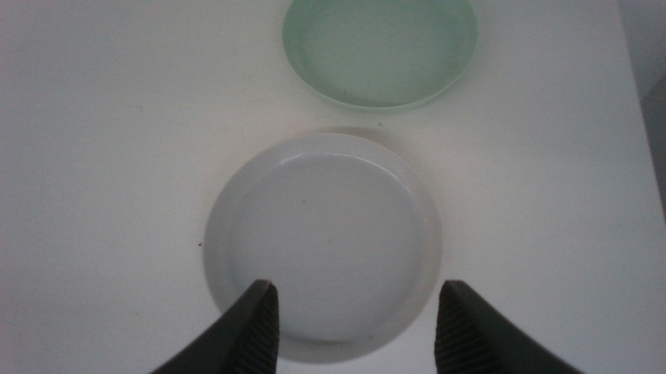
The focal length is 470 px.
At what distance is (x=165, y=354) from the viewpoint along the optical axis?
352 mm

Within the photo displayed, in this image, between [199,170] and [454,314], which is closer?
[454,314]

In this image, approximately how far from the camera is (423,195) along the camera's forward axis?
378mm

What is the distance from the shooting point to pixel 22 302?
37.5 cm

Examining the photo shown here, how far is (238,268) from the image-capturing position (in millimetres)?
373

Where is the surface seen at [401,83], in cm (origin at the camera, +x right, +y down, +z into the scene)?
(6.3, -9.6, 43.6)

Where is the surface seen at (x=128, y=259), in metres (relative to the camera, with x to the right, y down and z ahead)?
(-0.167, 0.059, 0.385)

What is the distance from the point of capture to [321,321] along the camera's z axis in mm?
353

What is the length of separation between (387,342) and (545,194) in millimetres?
175

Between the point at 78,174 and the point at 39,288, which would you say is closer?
the point at 39,288

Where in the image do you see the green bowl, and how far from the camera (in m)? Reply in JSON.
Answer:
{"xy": [380, 47], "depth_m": 0.455}

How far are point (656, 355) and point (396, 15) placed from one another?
0.360 m

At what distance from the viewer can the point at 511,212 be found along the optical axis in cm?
37.7

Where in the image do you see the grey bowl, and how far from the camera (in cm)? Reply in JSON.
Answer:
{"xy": [322, 244], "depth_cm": 37.7}

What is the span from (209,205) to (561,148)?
30.0 centimetres

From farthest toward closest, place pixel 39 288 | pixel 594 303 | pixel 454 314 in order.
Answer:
pixel 39 288 → pixel 594 303 → pixel 454 314

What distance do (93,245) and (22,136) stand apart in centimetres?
14.3

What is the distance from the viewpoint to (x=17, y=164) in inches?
16.90

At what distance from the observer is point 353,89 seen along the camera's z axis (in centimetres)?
43.8
